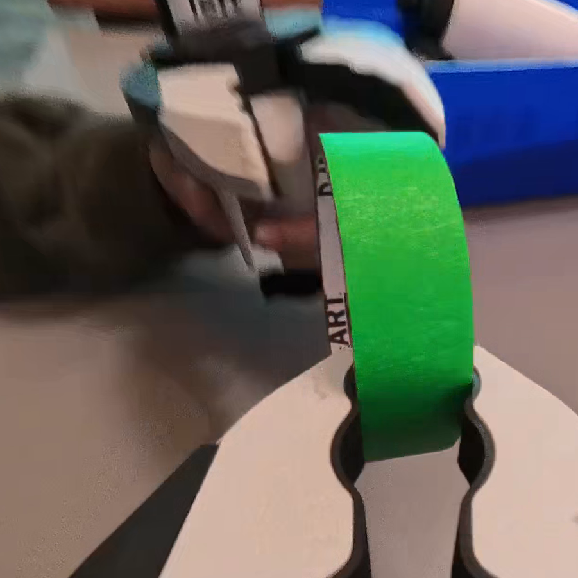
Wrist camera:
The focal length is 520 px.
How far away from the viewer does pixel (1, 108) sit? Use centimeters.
The depth is 33.7 centimeters.
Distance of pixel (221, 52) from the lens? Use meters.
Looks like 0.229 meters.
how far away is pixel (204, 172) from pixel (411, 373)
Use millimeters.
Estimated: 95 millimeters.
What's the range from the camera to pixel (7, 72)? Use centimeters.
I'd say 287.0 centimeters.
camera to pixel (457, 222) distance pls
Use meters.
About 0.104 meters from the camera.
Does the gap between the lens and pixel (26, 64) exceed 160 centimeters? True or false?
True.
